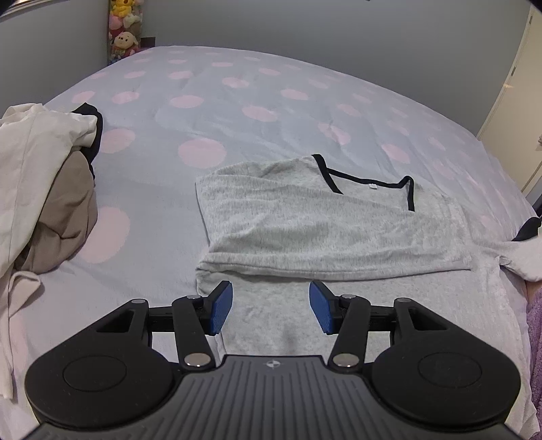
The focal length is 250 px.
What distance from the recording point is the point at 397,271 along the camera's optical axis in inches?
10.20

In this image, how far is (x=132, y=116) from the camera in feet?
1.150

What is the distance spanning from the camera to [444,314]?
23.5 centimetres

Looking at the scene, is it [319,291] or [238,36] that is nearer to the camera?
[319,291]

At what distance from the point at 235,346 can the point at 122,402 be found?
0.147m

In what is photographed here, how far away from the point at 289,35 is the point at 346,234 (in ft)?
4.835

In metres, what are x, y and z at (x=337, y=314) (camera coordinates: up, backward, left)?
(-0.039, -0.094, -0.023)

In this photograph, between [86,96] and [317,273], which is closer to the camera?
[317,273]

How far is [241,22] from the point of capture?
3.881ft

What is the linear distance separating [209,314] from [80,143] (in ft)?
1.008

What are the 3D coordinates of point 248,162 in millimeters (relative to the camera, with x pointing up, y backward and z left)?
(72, -303, 41)

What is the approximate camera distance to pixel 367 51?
46.63 inches

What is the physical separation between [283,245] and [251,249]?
0.109 feet

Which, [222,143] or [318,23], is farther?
[318,23]

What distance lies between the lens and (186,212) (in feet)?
0.815

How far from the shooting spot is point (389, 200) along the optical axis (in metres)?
0.353

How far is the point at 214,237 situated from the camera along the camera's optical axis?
0.740 feet

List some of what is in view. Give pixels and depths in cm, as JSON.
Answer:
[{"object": "grey T-shirt", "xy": [325, 223], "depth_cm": 27.6}, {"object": "bed", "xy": [237, 102], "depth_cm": 45.5}]
